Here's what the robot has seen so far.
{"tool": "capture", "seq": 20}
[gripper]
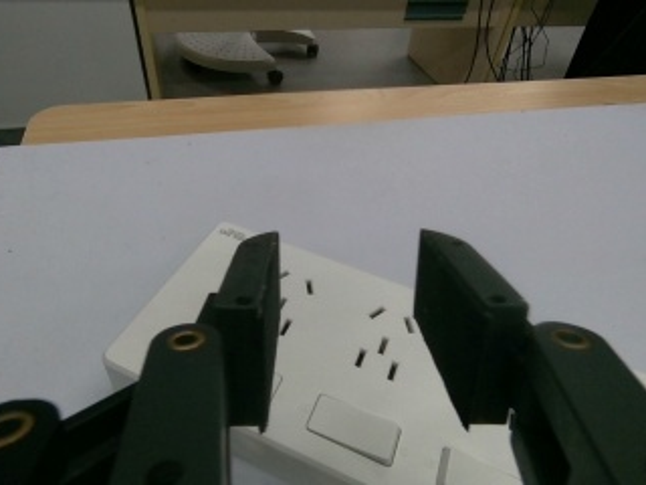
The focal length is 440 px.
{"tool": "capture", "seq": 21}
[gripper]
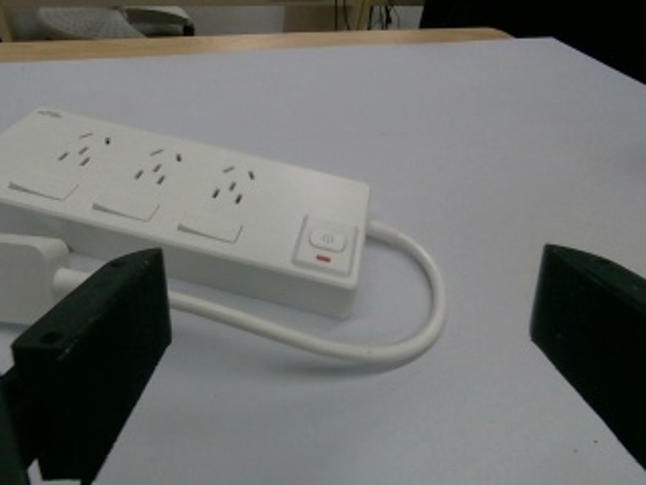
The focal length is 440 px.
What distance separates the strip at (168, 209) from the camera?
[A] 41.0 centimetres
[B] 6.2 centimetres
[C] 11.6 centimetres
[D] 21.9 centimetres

D

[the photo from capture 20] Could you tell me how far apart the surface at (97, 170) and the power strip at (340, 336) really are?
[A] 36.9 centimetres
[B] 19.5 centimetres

B

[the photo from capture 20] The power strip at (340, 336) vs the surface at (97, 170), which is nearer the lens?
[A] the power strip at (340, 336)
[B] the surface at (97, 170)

A

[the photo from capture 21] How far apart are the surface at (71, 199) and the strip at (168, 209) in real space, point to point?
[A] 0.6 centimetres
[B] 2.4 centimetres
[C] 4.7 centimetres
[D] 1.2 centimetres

C

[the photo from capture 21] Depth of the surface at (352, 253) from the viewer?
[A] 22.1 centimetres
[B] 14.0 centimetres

A

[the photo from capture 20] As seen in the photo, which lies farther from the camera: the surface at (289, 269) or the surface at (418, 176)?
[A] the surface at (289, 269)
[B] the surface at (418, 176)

B

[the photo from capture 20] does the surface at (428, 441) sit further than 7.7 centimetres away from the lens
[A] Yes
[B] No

A

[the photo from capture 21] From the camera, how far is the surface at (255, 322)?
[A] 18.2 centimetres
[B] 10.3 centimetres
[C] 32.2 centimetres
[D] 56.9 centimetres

A

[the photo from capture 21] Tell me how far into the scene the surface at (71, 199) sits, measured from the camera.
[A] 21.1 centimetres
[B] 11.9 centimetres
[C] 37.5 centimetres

A

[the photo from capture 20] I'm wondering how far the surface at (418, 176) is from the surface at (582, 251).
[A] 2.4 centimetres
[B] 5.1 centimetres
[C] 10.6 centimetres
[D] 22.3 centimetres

C

